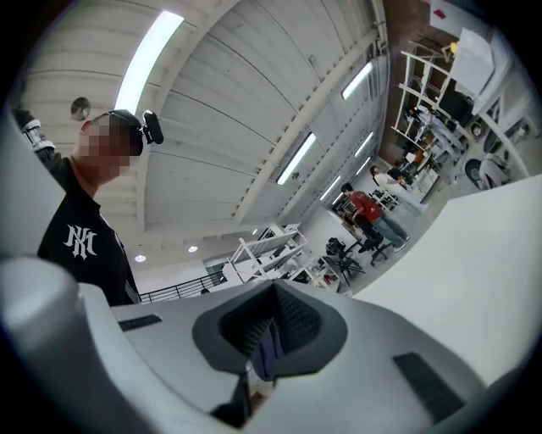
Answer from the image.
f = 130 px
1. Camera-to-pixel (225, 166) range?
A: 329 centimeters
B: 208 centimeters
B
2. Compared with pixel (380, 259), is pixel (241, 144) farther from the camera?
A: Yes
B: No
B
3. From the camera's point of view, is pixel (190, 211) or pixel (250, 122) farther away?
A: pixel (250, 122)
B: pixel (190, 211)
B
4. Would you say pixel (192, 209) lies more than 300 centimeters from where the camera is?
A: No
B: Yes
A
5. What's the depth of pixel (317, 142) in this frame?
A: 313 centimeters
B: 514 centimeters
A
